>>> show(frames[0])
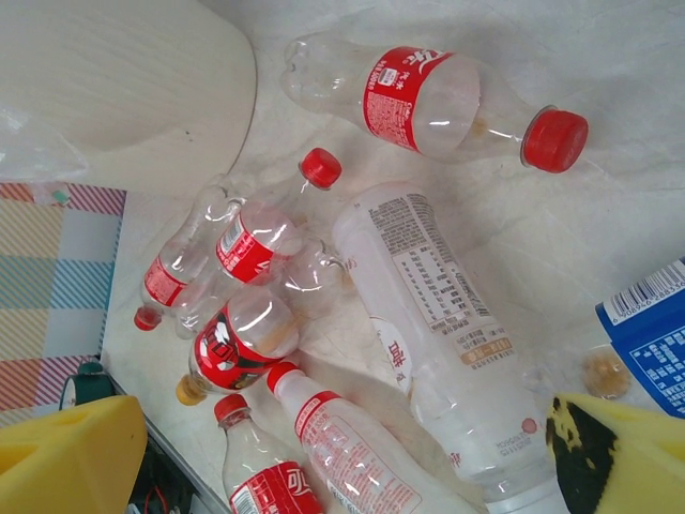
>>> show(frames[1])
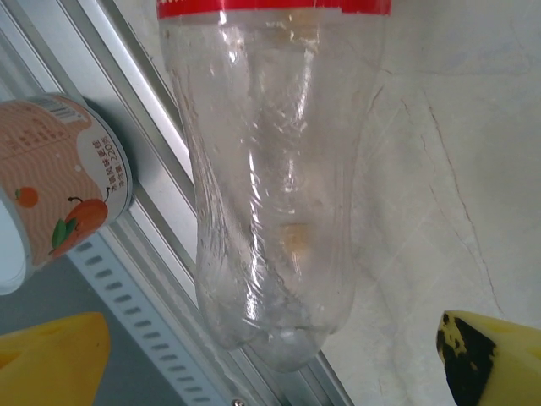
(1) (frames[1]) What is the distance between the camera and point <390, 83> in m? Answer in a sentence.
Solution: That's 0.117 metres.
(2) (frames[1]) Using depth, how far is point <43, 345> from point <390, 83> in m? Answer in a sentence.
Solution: It comes to 0.126 metres.
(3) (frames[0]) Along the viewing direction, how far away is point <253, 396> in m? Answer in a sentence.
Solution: It's about 0.418 metres away.
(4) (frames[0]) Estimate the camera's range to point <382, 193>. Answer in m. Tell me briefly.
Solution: 0.257 metres from the camera.
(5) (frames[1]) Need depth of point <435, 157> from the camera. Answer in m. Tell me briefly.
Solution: Roughly 0.123 metres.
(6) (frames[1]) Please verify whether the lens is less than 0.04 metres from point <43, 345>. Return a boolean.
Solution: False
